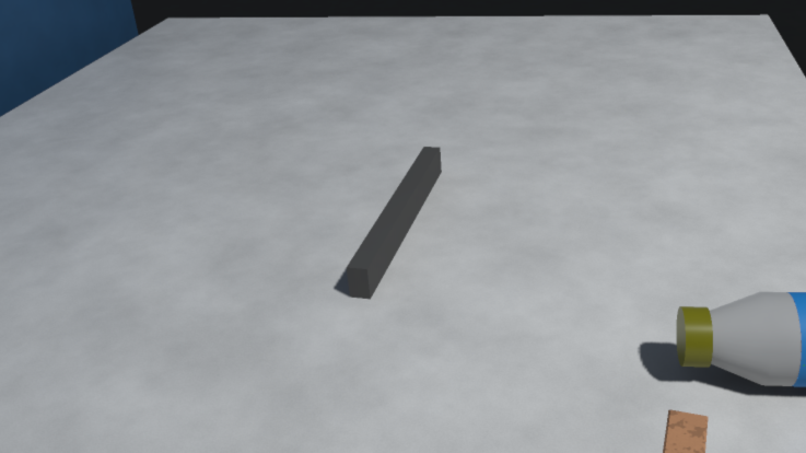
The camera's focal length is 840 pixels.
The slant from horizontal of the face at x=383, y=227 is 1°.
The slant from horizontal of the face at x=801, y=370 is 86°.
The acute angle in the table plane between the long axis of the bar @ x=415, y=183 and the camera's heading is 19°.
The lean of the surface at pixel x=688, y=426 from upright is 90°.
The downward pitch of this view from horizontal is 29°.
